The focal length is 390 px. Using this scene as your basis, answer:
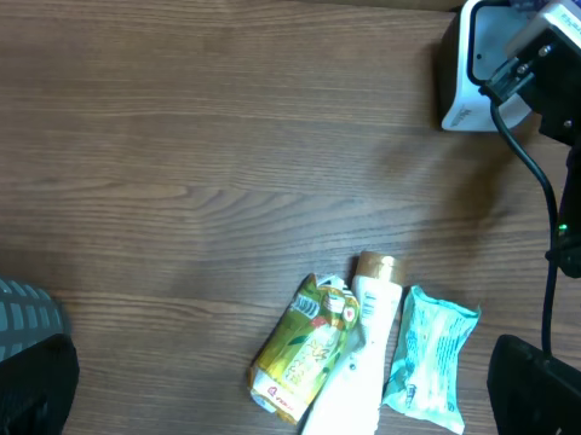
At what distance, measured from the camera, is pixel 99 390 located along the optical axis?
38.6 cm

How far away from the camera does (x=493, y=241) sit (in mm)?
443

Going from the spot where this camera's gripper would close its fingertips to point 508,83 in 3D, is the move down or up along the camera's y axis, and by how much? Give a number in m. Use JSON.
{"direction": "up", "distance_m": 0.130}

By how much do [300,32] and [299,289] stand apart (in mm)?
315

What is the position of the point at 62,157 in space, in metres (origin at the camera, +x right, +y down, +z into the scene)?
(-0.260, -0.068, 0.436)

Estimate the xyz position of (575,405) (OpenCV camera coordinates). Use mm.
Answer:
(47, 31, 66)

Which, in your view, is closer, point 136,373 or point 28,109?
point 136,373

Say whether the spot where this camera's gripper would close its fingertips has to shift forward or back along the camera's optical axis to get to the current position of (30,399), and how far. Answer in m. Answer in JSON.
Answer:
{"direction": "back", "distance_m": 0.020}

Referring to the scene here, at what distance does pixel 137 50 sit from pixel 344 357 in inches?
16.64

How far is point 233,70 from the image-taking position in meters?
0.47

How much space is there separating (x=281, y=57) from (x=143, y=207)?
24.3cm

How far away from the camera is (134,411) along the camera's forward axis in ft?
1.26

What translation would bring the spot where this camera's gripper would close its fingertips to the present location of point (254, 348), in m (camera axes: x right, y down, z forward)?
(-0.033, 0.101, 0.308)

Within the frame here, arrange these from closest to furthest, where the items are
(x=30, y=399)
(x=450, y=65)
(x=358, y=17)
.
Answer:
(x=30, y=399) → (x=450, y=65) → (x=358, y=17)

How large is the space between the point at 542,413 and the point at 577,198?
0.24 metres

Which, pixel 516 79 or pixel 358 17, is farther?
pixel 358 17

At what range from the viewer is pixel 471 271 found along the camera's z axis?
434 mm

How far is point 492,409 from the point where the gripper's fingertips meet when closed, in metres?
0.05

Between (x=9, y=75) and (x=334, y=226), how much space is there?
1.397 ft

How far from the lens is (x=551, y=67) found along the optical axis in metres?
0.27

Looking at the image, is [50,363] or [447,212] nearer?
[50,363]

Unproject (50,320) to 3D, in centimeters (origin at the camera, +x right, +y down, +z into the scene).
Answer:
(-22.6, 9.7, 35.8)

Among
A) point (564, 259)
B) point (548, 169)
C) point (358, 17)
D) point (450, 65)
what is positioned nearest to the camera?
point (564, 259)

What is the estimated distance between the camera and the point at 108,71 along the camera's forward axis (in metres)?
0.46

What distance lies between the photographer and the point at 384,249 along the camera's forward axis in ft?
1.42

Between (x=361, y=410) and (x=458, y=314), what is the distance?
13.0 centimetres

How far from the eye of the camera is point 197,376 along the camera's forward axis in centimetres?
39.4
